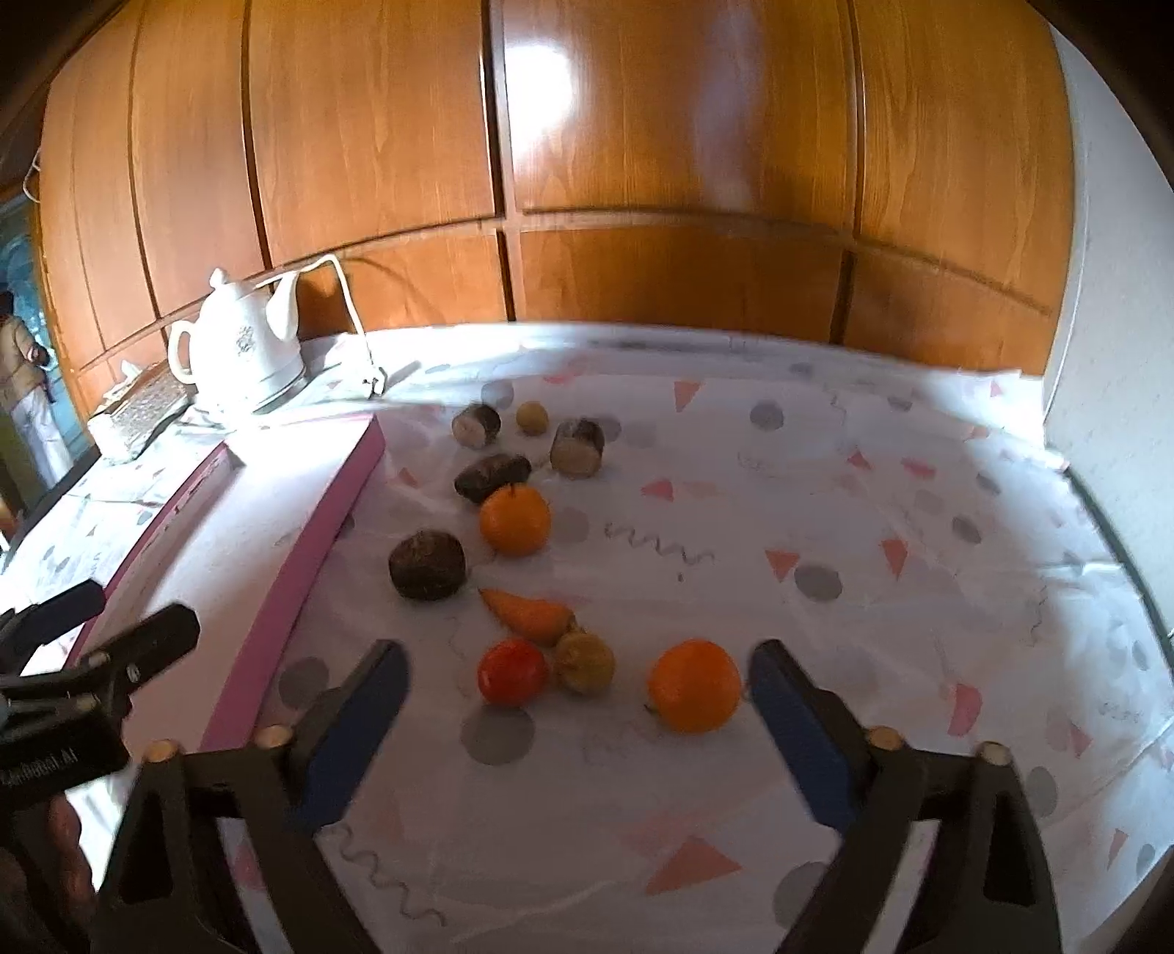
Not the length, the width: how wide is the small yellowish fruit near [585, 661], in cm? I'd estimate 3.0 centimetres.
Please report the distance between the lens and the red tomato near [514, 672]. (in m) The camera is 0.176 metres from the red tomato near [514, 672].
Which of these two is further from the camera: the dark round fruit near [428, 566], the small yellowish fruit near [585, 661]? The dark round fruit lies farther out.
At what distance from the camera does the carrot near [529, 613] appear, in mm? That's 209 millimetres.
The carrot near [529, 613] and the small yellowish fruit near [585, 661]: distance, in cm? My estimate is 4.1 centimetres.
